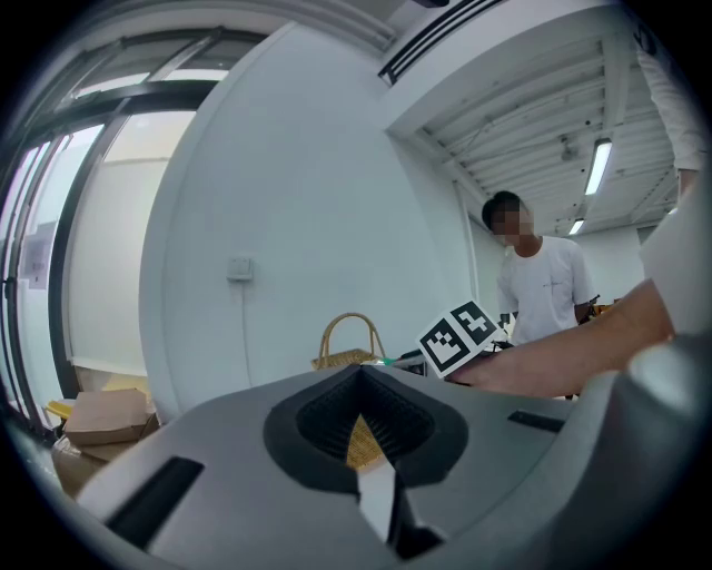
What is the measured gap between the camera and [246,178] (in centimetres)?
54.2

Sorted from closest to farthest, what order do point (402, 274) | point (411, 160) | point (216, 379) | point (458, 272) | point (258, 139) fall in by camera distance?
point (216, 379)
point (258, 139)
point (402, 274)
point (411, 160)
point (458, 272)

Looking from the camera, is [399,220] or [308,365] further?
[399,220]

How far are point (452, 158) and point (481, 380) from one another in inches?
85.43

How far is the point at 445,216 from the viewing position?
55.46 inches

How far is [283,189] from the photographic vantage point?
0.629 m

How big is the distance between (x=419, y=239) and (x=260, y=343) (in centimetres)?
110.2

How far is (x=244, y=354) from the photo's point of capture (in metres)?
0.505

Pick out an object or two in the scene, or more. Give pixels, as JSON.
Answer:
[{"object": "person", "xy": [540, 292]}]

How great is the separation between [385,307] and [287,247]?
563 mm

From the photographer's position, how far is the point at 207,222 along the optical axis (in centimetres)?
46.3

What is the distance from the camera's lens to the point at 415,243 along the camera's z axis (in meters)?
1.084

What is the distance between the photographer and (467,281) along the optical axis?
1.559 metres

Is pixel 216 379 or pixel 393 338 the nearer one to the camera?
pixel 216 379

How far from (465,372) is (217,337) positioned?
0.687 meters

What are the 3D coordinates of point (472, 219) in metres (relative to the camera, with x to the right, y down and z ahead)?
(1.878, -1.059, 2.401)

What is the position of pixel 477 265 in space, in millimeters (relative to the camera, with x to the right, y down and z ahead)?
(1847, -278, 2307)

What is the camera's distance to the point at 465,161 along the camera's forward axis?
5.345 feet
